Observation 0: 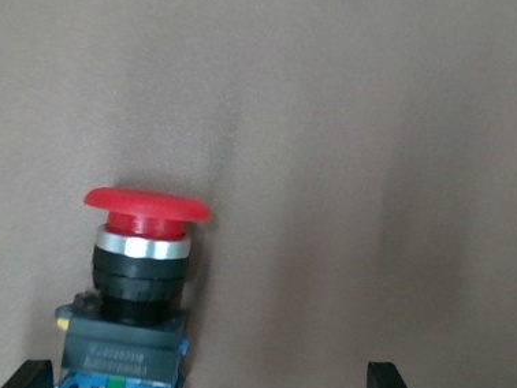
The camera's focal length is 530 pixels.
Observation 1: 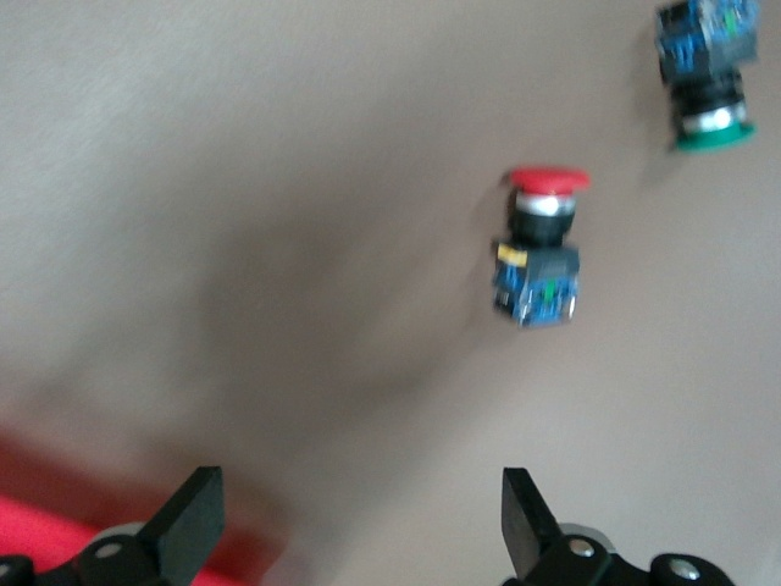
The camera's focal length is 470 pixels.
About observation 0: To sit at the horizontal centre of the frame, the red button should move right.
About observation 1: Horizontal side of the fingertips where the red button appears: right
